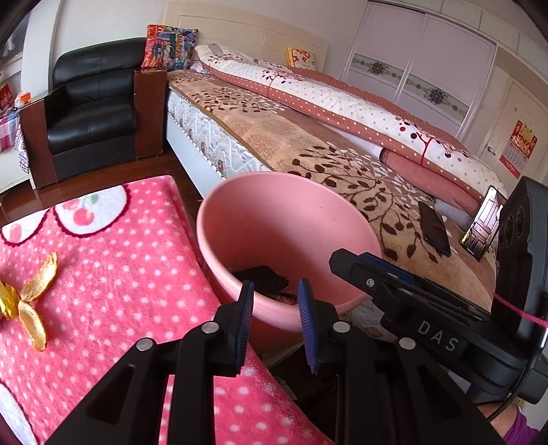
Operator: Now find how far the spot at (121, 155) is from the spot at (304, 168). Answer in centimeters.
Robot: About 115.5 centimetres.
Operator: How much is the distance from the spot at (175, 161) to the spot at (335, 46)? Answer in centimeters.
Robot: About 238.0 centimetres.
Operator: Camera-to-spot at (243, 242) range? Answer in centimeters.
Robot: About 35.8 centimetres.
Operator: From where the camera stands, is the spot at (244, 203) or the spot at (121, 155) closer?
Robot: The spot at (244, 203).
Operator: The spot at (393, 192) — depth? Answer in centimeters.
Robot: About 42.0 centimetres.
Operator: So how far away from us is the spot at (304, 168) in this picture? Answer in centimeters.
Robot: About 43.1 centimetres.
